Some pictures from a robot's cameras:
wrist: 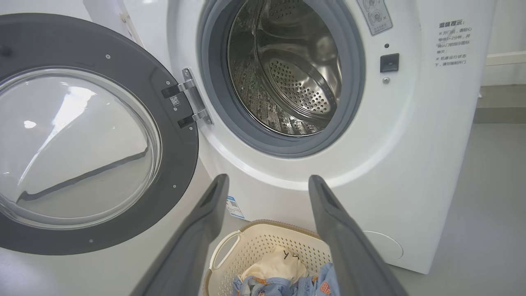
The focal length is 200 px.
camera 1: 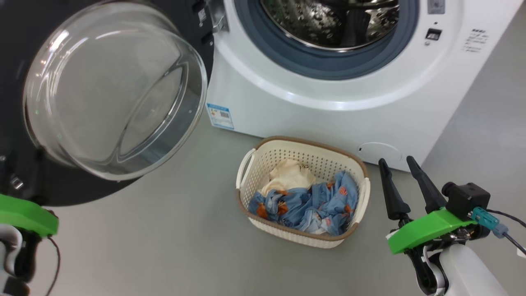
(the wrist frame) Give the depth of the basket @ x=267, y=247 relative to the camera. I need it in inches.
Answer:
20.2
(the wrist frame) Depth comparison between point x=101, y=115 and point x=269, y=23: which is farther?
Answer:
point x=269, y=23
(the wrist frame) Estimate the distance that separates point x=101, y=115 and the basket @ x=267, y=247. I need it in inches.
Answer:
18.4
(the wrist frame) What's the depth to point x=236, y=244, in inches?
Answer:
18.8
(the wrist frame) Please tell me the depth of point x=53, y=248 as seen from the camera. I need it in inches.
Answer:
14.4
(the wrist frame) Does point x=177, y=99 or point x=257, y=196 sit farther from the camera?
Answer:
point x=257, y=196
